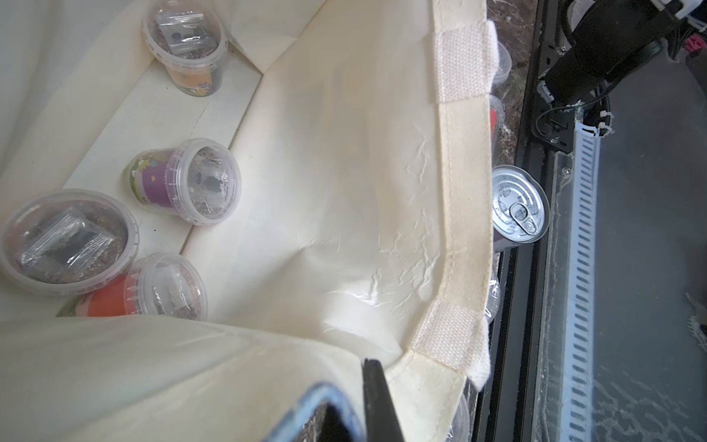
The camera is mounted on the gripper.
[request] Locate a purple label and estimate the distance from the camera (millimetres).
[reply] (x=157, y=178), 228 mm
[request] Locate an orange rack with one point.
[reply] I can't spot any orange rack.
